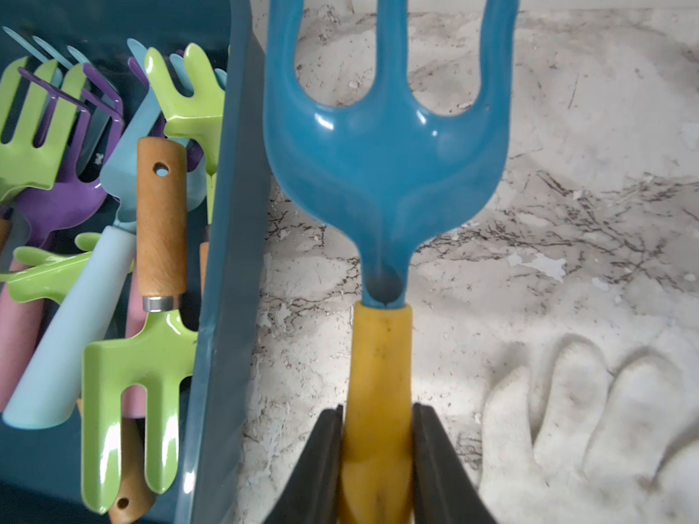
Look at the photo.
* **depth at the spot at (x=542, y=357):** 16.3 cm
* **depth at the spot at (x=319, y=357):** 18.8 cm
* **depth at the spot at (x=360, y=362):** 8.5 cm
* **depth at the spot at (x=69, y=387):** 15.5 cm
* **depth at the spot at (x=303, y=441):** 18.7 cm
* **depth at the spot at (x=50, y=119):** 20.6 cm
